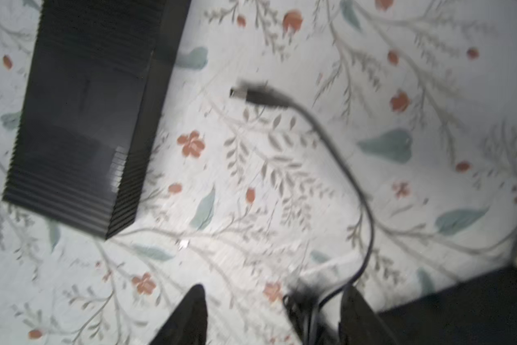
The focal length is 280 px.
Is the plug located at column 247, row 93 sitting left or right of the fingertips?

Confirmed: left.

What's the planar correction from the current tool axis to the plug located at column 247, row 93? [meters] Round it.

Go 0.01 m left and 0.04 m up.

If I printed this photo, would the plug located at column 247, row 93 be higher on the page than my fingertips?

Yes.

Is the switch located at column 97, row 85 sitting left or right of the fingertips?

Confirmed: left.

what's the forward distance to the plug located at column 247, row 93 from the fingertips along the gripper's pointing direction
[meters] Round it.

The plug located at column 247, row 93: 0.10 m.

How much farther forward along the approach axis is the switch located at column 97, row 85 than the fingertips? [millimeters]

That'd be 85 mm.

